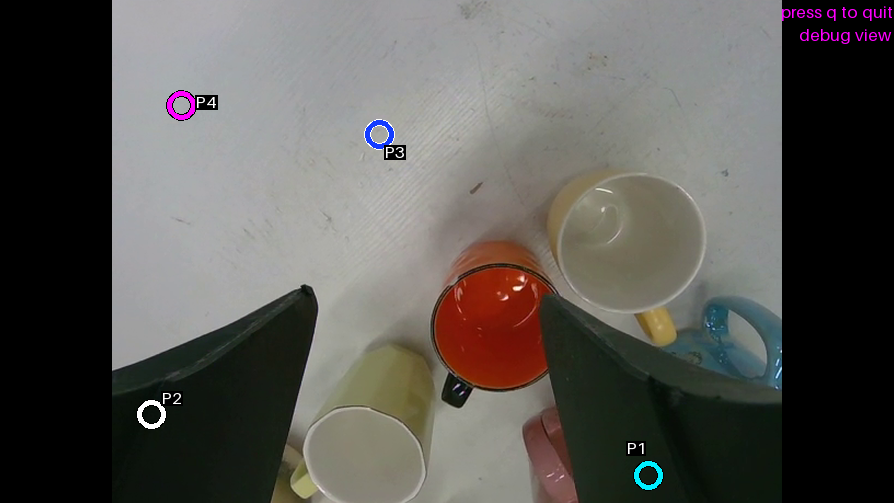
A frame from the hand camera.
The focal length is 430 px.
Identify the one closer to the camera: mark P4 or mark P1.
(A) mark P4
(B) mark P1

(B) mark P1

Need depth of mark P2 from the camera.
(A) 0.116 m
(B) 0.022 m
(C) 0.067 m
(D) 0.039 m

(C) 0.067 m

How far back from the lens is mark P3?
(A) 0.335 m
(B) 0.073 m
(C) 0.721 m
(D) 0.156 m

(A) 0.335 m

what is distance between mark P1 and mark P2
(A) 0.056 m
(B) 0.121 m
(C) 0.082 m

(C) 0.082 m

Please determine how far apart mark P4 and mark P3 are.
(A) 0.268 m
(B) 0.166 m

(B) 0.166 m

